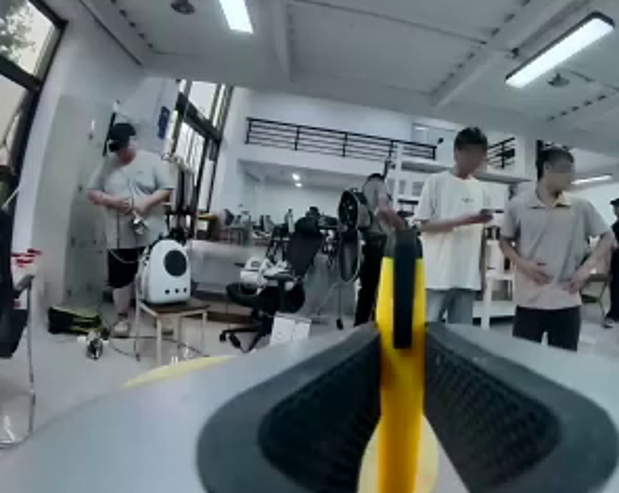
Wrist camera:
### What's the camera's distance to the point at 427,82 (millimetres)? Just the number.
3237

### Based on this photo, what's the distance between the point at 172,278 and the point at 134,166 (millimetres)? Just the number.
916

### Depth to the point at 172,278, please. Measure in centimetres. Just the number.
215.0

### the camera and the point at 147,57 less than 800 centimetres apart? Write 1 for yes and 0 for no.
1

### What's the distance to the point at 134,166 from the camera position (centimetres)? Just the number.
232.1

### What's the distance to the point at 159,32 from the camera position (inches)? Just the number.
120.5

